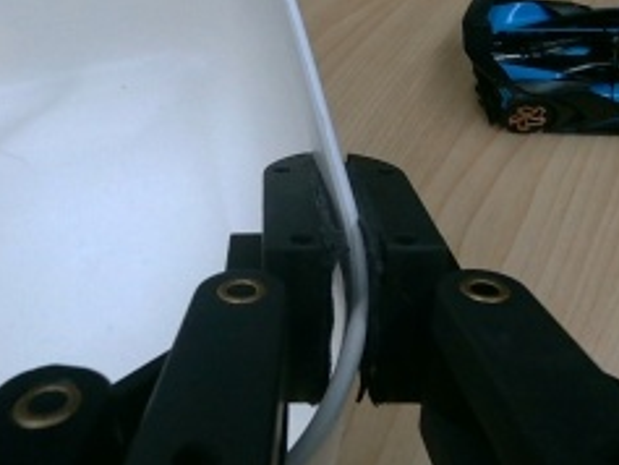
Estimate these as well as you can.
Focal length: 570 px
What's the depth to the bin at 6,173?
26.9 cm.

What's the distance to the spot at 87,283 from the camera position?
23.8 cm.

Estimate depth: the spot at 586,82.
25.2 cm.

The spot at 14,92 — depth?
28.7 cm.

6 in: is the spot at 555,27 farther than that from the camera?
Yes.

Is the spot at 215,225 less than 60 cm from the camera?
Yes.

